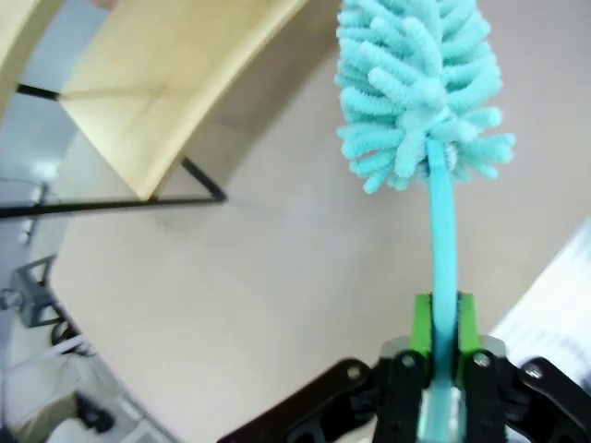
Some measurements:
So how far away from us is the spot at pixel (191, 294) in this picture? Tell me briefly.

Looks like 37.7 cm.

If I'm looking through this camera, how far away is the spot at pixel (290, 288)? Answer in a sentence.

The spot at pixel (290, 288) sits about 38.9 cm away.

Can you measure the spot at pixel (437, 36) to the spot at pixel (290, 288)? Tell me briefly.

~31.8 cm

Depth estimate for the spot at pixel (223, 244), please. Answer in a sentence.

It's about 37.7 cm away.

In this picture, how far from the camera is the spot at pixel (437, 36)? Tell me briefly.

Close to 11.5 cm.

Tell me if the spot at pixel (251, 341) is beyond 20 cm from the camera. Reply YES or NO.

YES

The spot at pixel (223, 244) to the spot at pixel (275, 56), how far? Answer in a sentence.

That's roughly 23.8 cm.

